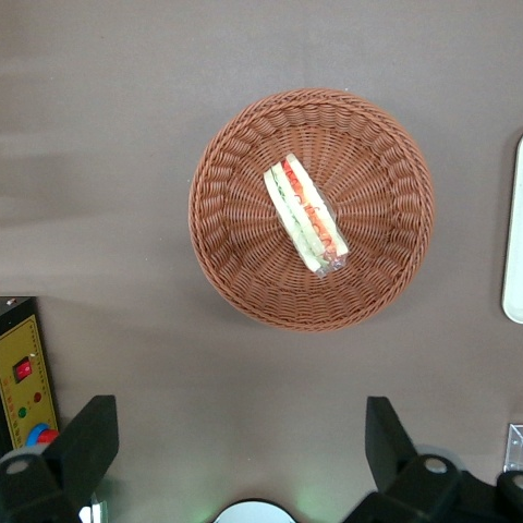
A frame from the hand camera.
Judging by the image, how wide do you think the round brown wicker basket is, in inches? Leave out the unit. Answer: 11.3
